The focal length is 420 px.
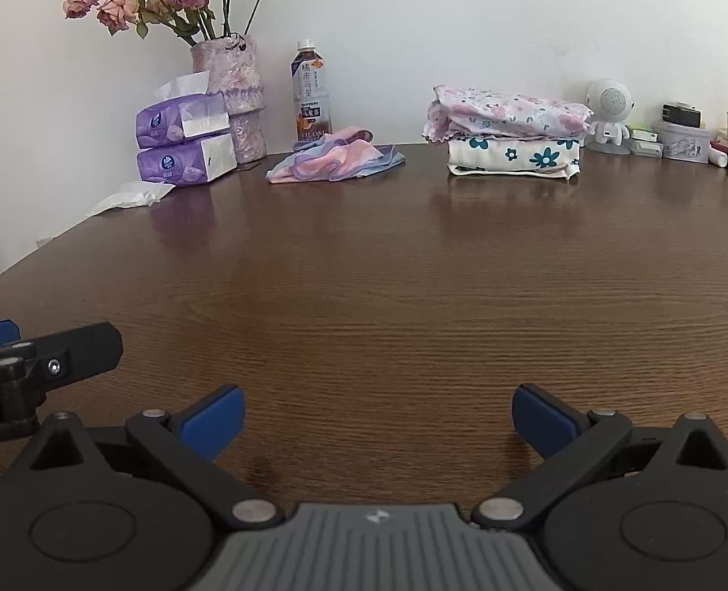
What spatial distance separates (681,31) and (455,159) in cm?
58.3

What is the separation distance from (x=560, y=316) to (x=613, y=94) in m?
0.573

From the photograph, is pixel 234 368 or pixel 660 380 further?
pixel 234 368

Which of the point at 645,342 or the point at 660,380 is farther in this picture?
the point at 645,342

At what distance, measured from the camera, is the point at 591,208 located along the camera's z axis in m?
0.360

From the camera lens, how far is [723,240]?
0.271 meters

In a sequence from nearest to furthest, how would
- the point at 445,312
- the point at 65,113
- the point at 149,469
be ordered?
1. the point at 149,469
2. the point at 445,312
3. the point at 65,113

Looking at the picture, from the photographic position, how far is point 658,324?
0.192 metres

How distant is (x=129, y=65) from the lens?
0.758 m

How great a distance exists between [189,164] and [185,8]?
11.42 inches

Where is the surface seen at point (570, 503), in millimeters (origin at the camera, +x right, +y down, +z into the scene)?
(31, 32, 53)

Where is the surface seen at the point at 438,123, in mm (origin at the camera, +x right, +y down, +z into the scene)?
(91, -213, 487)

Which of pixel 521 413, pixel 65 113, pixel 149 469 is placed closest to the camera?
pixel 149 469

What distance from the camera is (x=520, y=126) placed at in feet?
1.419

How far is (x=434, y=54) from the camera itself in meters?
0.650

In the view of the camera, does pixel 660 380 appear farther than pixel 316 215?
No

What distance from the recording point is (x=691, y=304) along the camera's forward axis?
0.659ft

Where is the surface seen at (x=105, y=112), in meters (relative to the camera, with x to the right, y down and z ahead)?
(-0.642, -0.443, 0.827)

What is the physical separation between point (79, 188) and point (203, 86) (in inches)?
26.56

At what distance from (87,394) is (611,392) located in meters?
0.262

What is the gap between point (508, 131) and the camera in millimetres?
449

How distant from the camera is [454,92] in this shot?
456 mm

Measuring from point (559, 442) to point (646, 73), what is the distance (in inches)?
31.50
